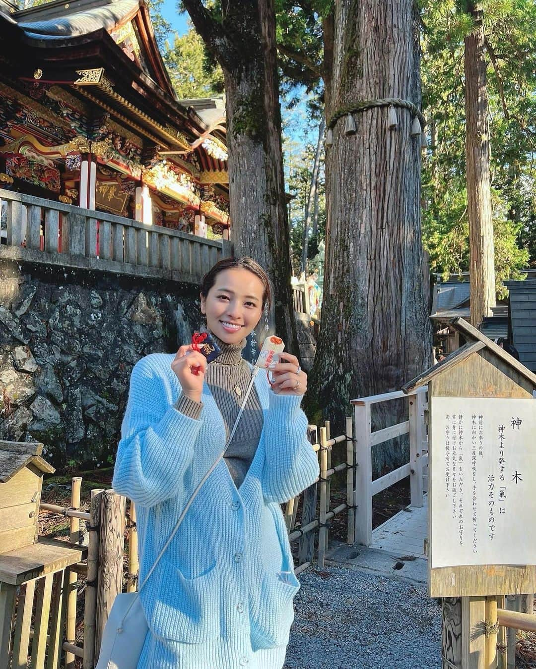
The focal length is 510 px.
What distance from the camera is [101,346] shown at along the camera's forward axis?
21.6 feet

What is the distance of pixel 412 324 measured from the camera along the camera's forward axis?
5340mm

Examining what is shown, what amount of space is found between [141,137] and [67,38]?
3.28 m

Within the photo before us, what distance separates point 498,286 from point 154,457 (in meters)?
13.6

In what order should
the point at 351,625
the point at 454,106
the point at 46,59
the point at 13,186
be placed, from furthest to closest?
the point at 454,106 → the point at 13,186 → the point at 46,59 → the point at 351,625

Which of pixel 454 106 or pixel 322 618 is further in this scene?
pixel 454 106

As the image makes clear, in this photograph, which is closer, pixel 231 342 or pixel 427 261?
pixel 231 342

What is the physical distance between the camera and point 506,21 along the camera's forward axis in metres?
9.89

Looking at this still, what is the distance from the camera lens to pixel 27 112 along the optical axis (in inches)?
320

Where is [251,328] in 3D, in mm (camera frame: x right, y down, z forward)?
(-46, -16, 1443)

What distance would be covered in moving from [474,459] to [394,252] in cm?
389

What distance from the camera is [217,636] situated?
3.82 ft

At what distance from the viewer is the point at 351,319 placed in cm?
538

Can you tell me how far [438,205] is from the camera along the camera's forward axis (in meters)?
14.2

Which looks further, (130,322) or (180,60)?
(180,60)

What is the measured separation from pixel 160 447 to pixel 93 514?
103 cm

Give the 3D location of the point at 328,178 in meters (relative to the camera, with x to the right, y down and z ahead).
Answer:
(0.74, -1.92, 6.25)

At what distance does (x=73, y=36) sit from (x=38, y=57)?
1.98 feet

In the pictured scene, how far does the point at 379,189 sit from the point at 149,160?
6267 mm

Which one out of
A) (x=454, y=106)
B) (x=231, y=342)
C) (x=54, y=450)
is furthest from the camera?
(x=454, y=106)

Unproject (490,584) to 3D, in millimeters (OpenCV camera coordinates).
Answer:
(751, 846, 1722)

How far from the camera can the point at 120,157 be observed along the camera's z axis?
9484mm

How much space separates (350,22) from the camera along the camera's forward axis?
5781 millimetres
